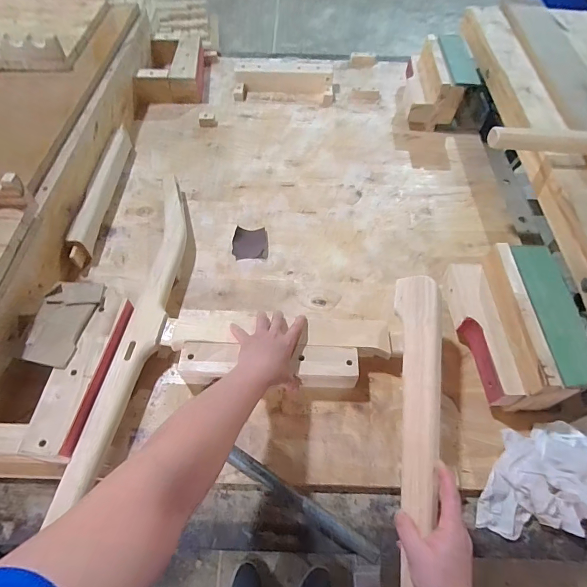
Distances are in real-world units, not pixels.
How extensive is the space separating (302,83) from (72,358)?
3.051 ft

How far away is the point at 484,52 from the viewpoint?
0.95 meters

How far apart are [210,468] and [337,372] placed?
27.4cm

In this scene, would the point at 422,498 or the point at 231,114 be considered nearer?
the point at 422,498

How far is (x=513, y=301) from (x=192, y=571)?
1142 mm

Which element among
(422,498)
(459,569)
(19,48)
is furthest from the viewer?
(19,48)

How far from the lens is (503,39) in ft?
3.02

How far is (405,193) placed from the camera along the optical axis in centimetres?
88.4

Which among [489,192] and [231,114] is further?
[231,114]

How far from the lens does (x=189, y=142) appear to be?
97.8 cm

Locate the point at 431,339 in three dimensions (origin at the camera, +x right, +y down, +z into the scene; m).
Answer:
(0.195, 0.065, 0.531)

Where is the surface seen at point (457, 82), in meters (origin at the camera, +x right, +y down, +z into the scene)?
(0.393, -0.505, 0.896)

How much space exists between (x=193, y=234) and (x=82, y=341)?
321 mm

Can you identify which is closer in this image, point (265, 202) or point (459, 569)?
point (459, 569)

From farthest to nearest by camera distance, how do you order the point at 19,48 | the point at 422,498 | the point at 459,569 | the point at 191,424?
the point at 19,48, the point at 422,498, the point at 459,569, the point at 191,424

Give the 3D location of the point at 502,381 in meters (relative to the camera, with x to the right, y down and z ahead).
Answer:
(0.310, 0.131, 0.557)

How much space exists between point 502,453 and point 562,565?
1001 mm

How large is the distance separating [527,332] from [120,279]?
2.377 ft

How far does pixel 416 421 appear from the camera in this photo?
48.9 cm

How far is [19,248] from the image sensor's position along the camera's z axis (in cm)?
60.0

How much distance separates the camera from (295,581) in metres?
1.07

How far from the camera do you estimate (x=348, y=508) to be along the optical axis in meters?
0.55

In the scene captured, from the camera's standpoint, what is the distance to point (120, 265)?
0.77m
